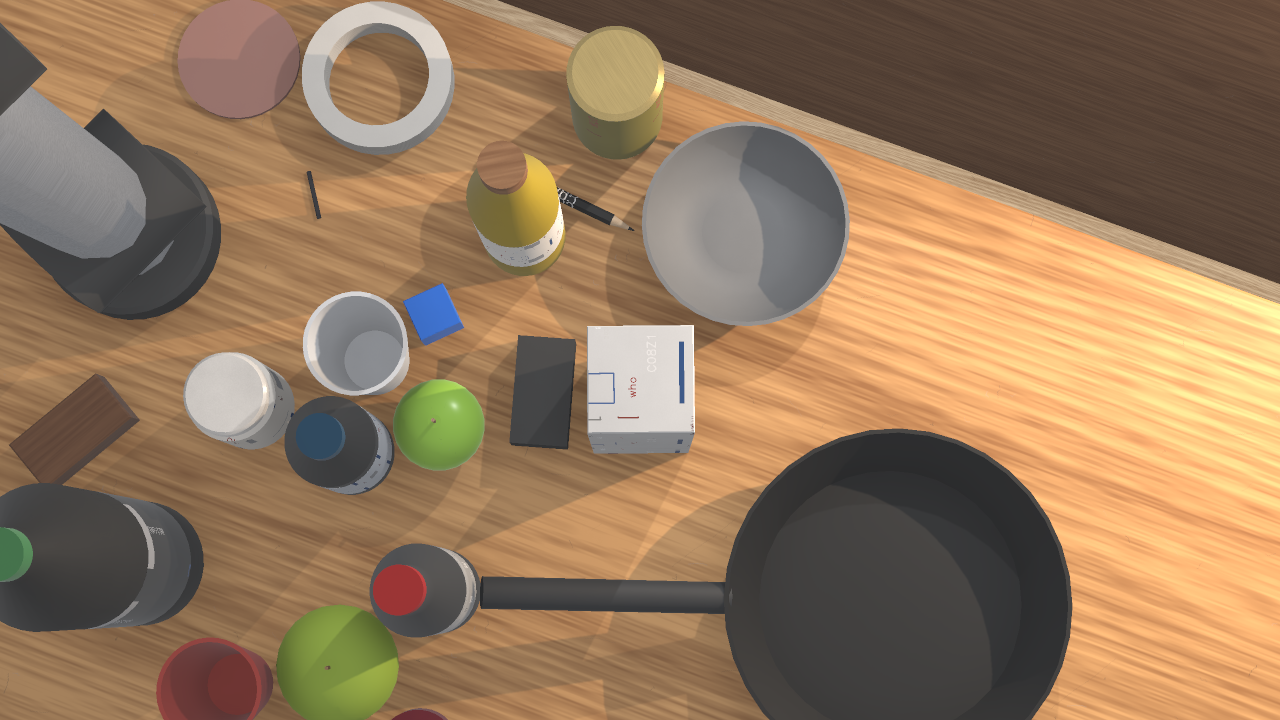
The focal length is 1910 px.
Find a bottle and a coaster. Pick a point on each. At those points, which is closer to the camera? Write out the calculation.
Bottle: at (339, 446), depth: about 123.2 cm
Coaster: at (239, 59), depth: about 140.6 cm
Comparison: 123.2 < 140.6
Closer to the camera: bottle
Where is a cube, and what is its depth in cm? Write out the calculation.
Position in the image: (433, 314)
Opposite edges: (423, 292), (443, 336)
Apparent span = sqrt((443 - 423)^2 + (336 - 292)^2) = 48 px
Real span: about 3.4 cm
Depth = focal length * real span / apparent span = 1910 * 3.4 / 48 = 135.3 cm
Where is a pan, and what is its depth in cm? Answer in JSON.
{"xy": [872, 587], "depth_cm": 135.9}
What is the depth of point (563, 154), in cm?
140.2
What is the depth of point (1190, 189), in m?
2.072
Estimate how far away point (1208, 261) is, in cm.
230.5
